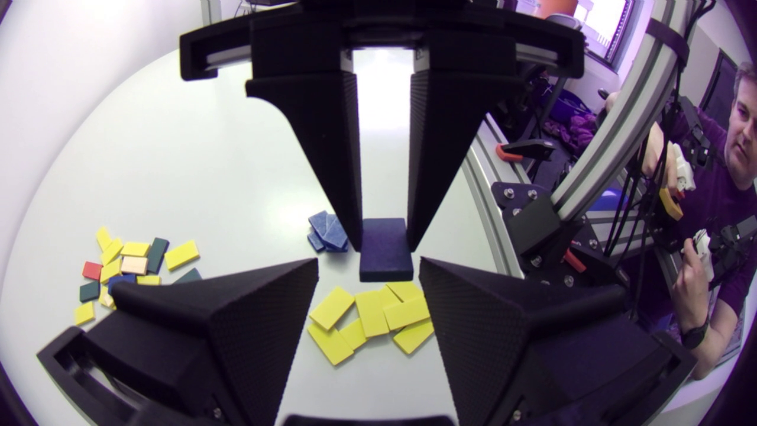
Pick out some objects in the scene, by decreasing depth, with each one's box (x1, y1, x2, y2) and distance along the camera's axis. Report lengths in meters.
1. blue block: [308, 210, 328, 239]; 0.276 m
2. yellow block: [387, 281, 423, 302]; 0.241 m
3. yellow block: [378, 286, 401, 309]; 0.235 m
4. yellow block: [164, 240, 200, 271]; 0.235 m
5. yellow block: [309, 286, 355, 330]; 0.227 m
6. yellow block: [355, 291, 389, 337]; 0.223 m
7. yellow block: [384, 297, 430, 330]; 0.220 m
8. yellow block: [393, 318, 434, 354]; 0.213 m
9. yellow block: [339, 318, 367, 350]; 0.211 m
10. yellow block: [307, 324, 354, 366]; 0.203 m

